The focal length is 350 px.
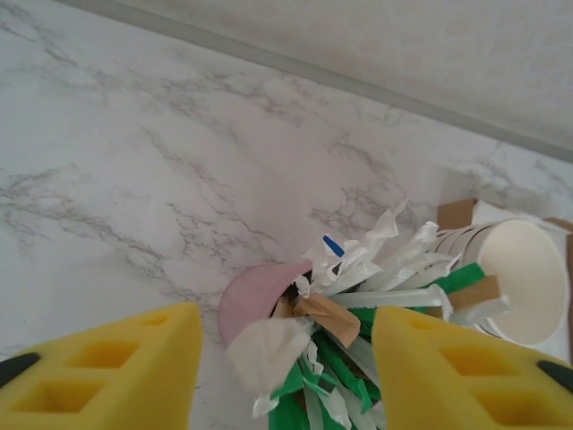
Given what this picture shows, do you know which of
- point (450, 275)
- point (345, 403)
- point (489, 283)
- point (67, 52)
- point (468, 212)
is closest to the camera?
point (345, 403)

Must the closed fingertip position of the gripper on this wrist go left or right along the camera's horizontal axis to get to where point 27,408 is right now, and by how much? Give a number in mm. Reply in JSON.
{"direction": "left", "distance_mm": 41}

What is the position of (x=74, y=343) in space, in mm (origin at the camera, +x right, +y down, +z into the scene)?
(-42, 26, 69)

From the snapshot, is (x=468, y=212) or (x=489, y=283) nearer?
(x=489, y=283)

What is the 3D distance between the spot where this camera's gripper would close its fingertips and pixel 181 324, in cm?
3.0

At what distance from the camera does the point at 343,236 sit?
0.414 m

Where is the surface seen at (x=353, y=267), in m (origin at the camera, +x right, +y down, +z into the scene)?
(0.034, 0.026, 0.173)

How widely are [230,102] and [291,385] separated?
321mm

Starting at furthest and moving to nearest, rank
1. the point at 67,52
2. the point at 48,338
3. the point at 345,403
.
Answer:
the point at 67,52 → the point at 48,338 → the point at 345,403

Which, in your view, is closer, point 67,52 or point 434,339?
point 434,339

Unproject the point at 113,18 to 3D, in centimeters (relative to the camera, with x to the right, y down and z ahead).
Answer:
(-18.1, -20.6, 36.3)

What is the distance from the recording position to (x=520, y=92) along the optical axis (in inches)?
18.15

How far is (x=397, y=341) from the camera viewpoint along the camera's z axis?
0.076 metres

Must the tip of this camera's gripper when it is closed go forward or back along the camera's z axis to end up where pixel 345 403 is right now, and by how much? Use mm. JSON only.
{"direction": "forward", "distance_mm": 63}

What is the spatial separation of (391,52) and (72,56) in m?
0.346

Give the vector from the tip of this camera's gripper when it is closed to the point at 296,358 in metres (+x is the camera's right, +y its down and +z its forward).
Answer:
(0.004, 0.034, 0.058)

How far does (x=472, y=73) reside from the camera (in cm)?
43.1

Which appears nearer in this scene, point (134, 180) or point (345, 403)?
point (345, 403)

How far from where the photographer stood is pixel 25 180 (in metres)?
0.313

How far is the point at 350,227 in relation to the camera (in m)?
0.419

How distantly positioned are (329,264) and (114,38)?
0.346 meters

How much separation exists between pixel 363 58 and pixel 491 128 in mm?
254

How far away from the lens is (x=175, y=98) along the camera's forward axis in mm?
371

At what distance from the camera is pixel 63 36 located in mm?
342

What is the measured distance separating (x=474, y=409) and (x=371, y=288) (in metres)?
0.147

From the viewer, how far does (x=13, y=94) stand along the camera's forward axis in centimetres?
32.0

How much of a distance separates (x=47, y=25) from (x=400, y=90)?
1.378 feet
